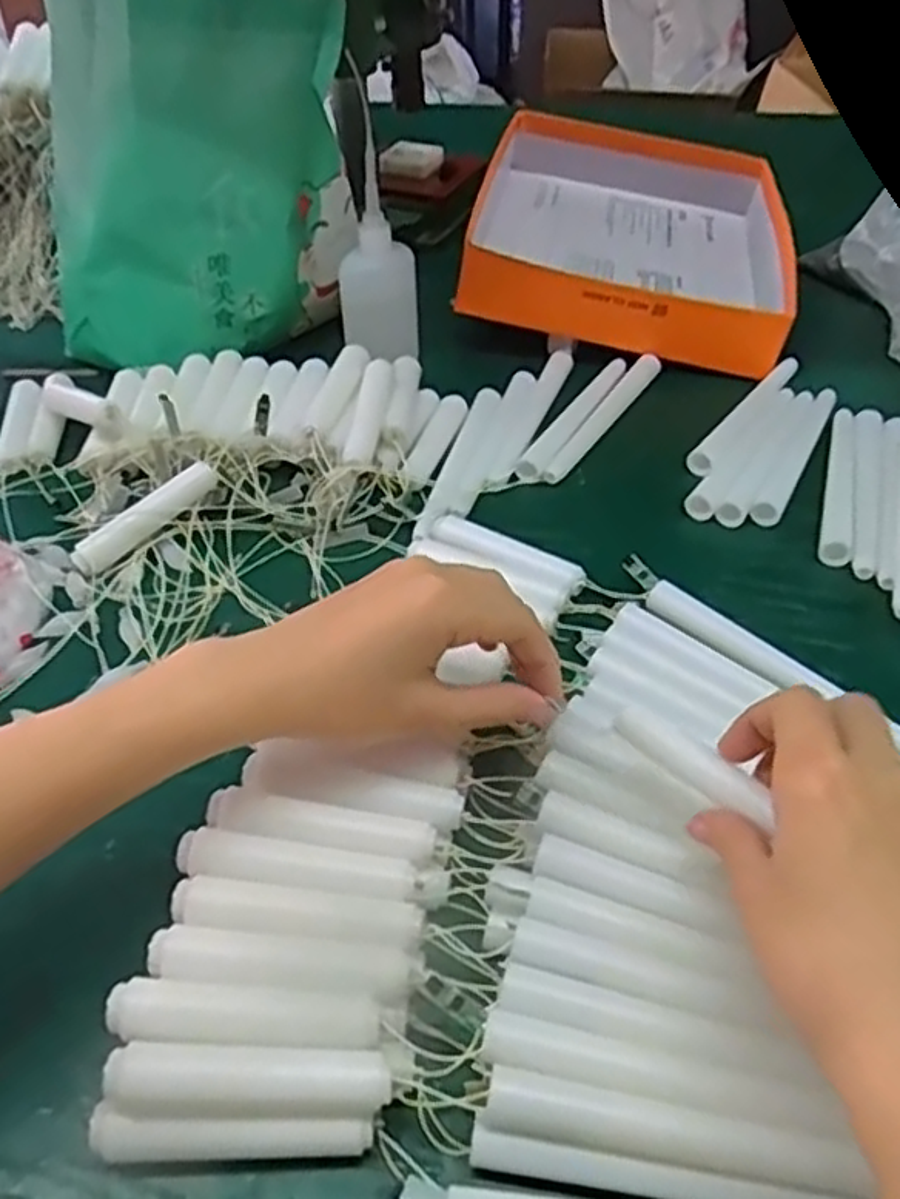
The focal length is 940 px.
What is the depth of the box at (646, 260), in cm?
75.6
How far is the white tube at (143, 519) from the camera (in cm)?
53.1
